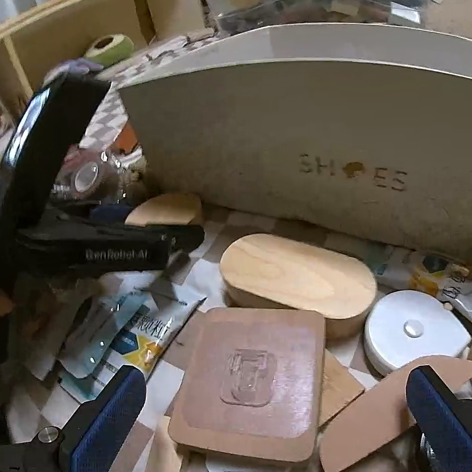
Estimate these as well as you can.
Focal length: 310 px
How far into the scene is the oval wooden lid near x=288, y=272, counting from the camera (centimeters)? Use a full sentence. Along the camera's viewing axis, the oval wooden lid near x=288, y=272 is 16.8 cm out.
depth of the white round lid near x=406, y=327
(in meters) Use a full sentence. The z-distance from the camera to the white round lid near x=406, y=327 is 0.151 m.
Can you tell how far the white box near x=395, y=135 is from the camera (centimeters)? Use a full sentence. The white box near x=395, y=135 appears at a camera distance of 13.5 cm.
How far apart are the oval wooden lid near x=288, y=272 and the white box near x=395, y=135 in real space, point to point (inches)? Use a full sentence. Taking depth into account, the oval wooden lid near x=288, y=272 and the white box near x=395, y=135 are 3.7 in apart.
